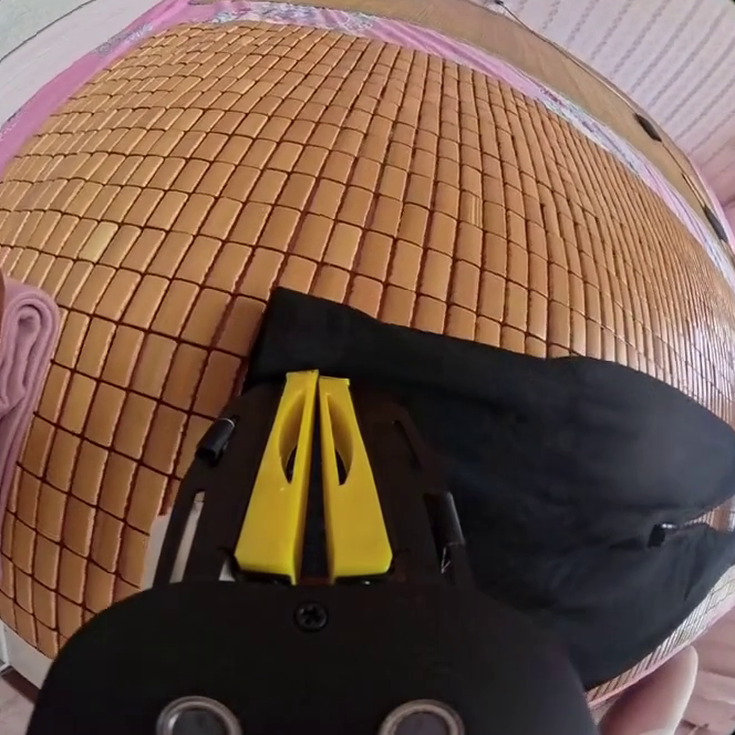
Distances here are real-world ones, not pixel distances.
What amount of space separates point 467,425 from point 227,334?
16.5cm

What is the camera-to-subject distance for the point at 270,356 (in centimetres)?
17.6

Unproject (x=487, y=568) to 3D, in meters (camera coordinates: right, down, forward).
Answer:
(0.087, 0.136, 0.182)

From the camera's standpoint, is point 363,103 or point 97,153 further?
point 363,103

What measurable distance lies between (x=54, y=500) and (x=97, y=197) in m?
0.247

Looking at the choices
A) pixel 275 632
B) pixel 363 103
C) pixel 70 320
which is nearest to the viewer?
pixel 275 632

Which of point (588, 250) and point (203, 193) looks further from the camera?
point (588, 250)

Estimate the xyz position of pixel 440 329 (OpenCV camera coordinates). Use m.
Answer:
(0.050, -0.026, 0.213)

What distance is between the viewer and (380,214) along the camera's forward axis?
228 millimetres

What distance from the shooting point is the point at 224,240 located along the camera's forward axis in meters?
0.195

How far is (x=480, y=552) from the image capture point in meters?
0.185

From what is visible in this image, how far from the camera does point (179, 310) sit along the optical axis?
17.4 cm

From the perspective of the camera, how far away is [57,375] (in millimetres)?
143

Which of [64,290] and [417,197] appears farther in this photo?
[417,197]

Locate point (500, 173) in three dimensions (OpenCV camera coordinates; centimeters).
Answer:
(14.6, -20.1, 27.9)

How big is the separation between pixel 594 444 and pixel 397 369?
0.181 meters

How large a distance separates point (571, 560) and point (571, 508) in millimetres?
44

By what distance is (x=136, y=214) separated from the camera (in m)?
0.184

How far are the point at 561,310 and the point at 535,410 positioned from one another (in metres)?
0.103

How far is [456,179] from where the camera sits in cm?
25.8

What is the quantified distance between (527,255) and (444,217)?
84 millimetres

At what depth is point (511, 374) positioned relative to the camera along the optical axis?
20.9cm

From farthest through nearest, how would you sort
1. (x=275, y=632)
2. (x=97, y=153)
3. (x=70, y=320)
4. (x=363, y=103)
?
(x=363, y=103), (x=97, y=153), (x=70, y=320), (x=275, y=632)
